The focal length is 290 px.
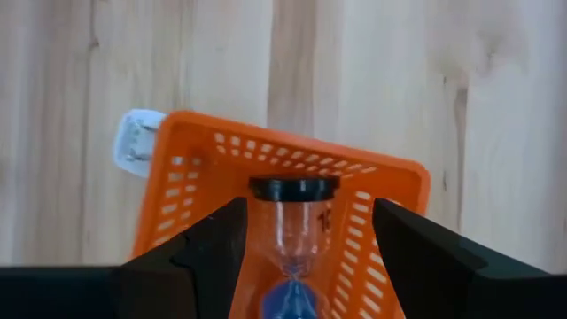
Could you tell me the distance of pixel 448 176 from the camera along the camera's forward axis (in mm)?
187

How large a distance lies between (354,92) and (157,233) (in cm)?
13.4

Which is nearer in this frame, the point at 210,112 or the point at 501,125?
the point at 210,112

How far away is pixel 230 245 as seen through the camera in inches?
3.27

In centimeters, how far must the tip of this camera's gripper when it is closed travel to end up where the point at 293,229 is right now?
2.8

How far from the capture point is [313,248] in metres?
0.137

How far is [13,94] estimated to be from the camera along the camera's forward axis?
0.152m

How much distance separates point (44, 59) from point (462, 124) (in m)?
0.249

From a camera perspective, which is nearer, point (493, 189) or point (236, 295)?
point (236, 295)

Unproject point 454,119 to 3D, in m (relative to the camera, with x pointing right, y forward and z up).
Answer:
(0.111, 0.187, 0.028)

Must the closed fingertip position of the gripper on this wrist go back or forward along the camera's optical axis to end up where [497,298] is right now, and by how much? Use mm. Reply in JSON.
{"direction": "back", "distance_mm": 57}

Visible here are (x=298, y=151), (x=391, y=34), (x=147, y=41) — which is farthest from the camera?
(x=391, y=34)

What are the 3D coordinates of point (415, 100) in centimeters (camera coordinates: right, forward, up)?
(8.4, 18.3, 3.9)

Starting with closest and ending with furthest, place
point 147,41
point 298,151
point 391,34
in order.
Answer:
point 298,151, point 147,41, point 391,34

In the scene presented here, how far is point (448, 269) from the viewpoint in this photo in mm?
65

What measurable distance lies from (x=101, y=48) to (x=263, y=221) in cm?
13.0

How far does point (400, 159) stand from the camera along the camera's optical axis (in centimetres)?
11.9

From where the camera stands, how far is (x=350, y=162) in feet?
0.409

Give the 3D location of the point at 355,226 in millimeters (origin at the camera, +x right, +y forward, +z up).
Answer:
(40, 162, -36)

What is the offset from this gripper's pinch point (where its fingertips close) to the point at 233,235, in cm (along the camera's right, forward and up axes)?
(-2.5, -2.4, -0.3)

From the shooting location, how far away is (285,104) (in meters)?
0.172

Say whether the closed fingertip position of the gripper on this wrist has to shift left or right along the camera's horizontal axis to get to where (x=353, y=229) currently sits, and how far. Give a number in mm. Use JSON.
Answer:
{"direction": "right", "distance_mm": 29}

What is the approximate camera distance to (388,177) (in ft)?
0.431

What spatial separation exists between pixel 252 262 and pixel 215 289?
3.91 inches

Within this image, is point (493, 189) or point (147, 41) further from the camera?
point (493, 189)

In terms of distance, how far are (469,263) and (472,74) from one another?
6.80 inches

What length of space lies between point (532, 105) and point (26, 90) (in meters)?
0.310
